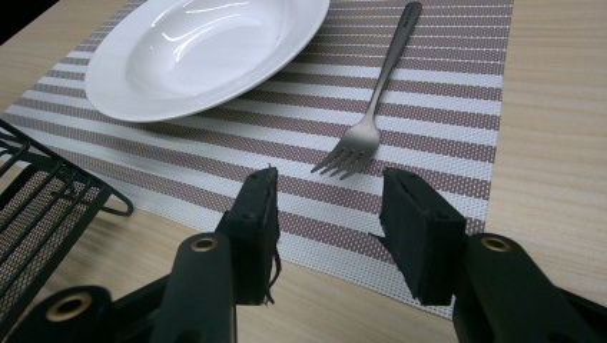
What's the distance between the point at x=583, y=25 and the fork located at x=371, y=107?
The distance is about 0.147 metres.
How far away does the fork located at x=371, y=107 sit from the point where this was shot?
I'd estimate 0.198 metres.
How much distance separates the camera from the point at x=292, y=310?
That's 0.146 metres.
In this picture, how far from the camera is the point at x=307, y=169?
Around 0.189 metres.
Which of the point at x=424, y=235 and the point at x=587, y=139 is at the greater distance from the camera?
The point at x=587, y=139 is deeper.
